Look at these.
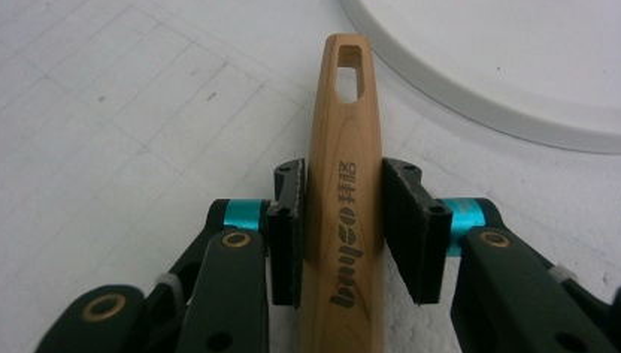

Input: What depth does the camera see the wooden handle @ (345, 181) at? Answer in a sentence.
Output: The distance between the lens and the wooden handle @ (345, 181) is 84 millimeters.
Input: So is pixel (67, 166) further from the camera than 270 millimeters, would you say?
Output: No
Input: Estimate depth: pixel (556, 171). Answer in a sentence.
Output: Seen from the camera, pixel (556, 171) lies at a depth of 116 millimeters.
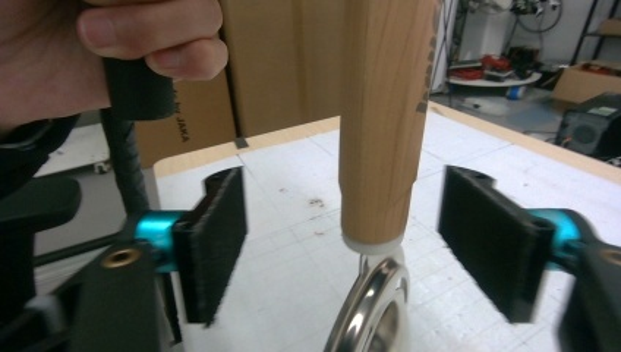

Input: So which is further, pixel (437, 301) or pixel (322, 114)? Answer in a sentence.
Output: Of pixel (437, 301) and pixel (322, 114), the more distant from the viewpoint is pixel (322, 114).
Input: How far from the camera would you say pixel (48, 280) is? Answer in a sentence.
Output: Seen from the camera, pixel (48, 280) lies at a depth of 1151 millimeters.
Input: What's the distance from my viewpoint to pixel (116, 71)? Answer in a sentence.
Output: Looking through the camera, pixel (116, 71) is about 131 millimeters away.
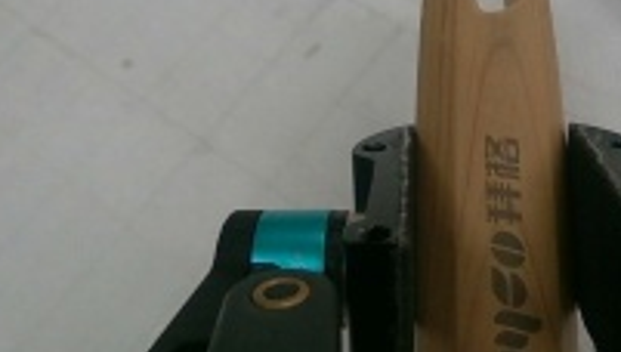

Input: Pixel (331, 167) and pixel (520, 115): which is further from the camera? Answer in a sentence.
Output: In this photo, of pixel (331, 167) and pixel (520, 115), the more distant one is pixel (331, 167).
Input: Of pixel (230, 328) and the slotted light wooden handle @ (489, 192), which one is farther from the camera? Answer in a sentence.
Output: Of the pair the slotted light wooden handle @ (489, 192) and pixel (230, 328), the one farther out is the slotted light wooden handle @ (489, 192).
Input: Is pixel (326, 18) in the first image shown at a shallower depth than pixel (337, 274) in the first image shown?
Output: No
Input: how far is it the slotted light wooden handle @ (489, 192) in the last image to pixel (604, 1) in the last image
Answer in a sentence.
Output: Measured point to point, the slotted light wooden handle @ (489, 192) in the last image and pixel (604, 1) in the last image are 83 millimeters apart.
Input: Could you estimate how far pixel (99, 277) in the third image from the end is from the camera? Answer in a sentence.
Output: Pixel (99, 277) in the third image from the end is at a depth of 103 millimeters.
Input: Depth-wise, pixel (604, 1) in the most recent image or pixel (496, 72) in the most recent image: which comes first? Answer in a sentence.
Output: Between pixel (604, 1) in the most recent image and pixel (496, 72) in the most recent image, the one that comes first in depth is pixel (496, 72) in the most recent image.
